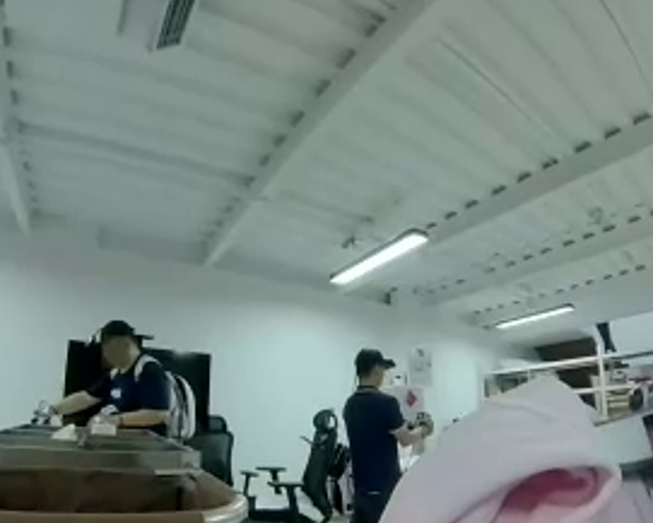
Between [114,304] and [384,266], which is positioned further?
[384,266]

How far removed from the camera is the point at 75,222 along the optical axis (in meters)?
3.153

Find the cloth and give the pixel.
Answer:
[528,488]

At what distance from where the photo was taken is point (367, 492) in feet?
6.053

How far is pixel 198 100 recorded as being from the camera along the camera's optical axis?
212.0 centimetres

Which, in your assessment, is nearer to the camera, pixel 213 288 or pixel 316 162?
pixel 316 162

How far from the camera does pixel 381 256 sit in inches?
126.72

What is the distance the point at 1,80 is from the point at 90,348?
196.5 cm

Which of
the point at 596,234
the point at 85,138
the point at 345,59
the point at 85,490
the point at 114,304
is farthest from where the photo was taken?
the point at 596,234

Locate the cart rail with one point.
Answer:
[61, 509]

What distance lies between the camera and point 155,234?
356.2cm

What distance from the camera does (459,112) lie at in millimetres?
2295

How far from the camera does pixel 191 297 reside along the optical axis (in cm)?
355.8

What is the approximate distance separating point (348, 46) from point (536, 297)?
4.483m

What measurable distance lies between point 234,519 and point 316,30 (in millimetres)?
2051

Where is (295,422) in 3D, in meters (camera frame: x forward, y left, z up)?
(3.655, 0.321, -1.741)

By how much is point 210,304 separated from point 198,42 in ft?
8.304

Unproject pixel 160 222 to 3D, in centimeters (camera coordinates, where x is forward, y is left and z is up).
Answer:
(335.6, 158.7, 42.1)

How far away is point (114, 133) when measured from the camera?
2265 mm
